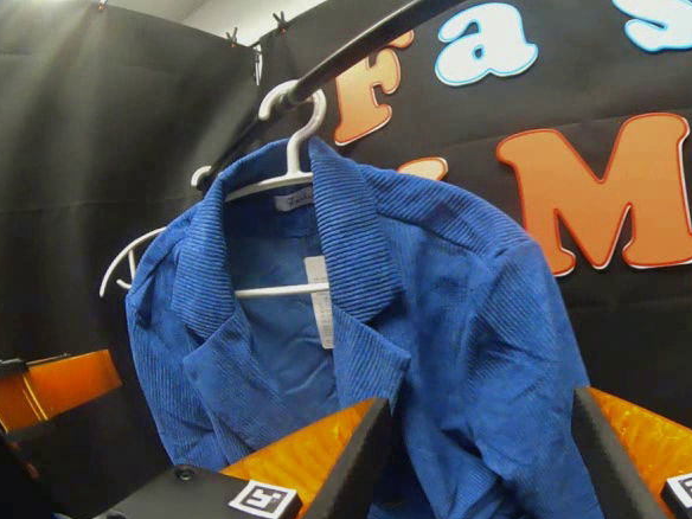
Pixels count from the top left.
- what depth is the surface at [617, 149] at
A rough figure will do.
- 20 in
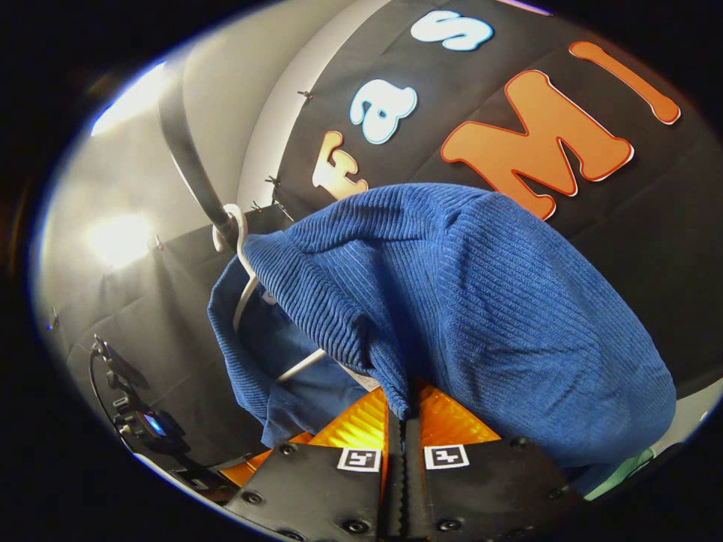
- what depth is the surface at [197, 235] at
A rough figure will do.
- 28 in
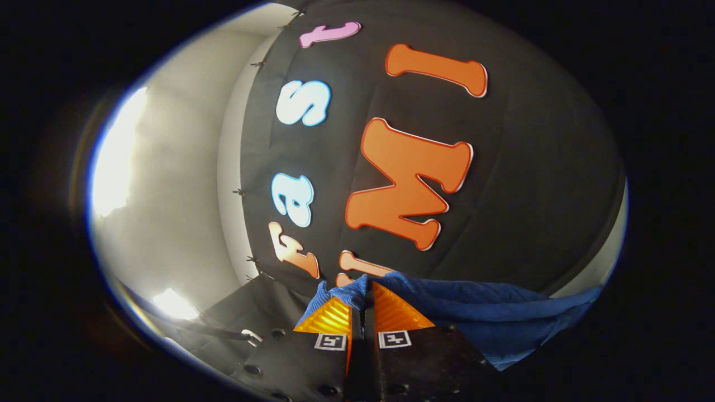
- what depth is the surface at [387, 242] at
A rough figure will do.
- 21 in
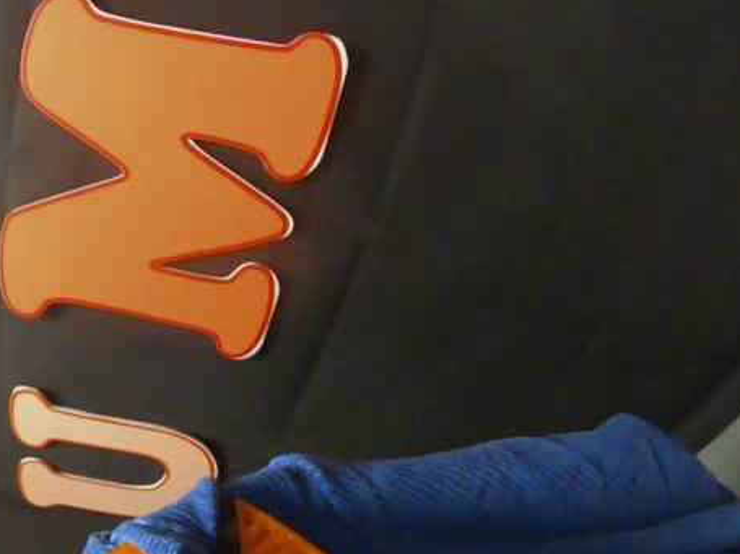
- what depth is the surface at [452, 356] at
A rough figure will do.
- 23 in
